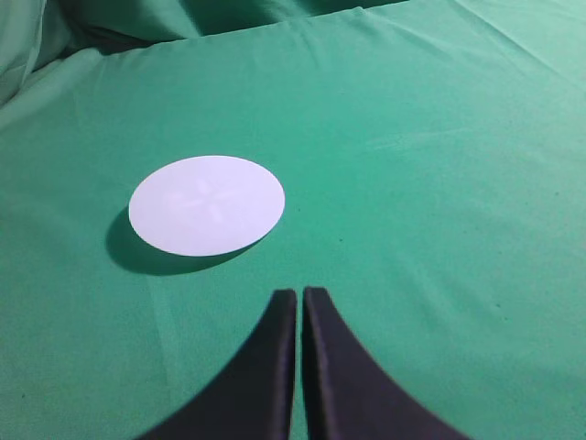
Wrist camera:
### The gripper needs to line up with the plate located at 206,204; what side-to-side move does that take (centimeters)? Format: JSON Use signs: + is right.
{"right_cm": -7.0}

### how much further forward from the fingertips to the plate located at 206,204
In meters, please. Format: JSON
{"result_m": 0.220}

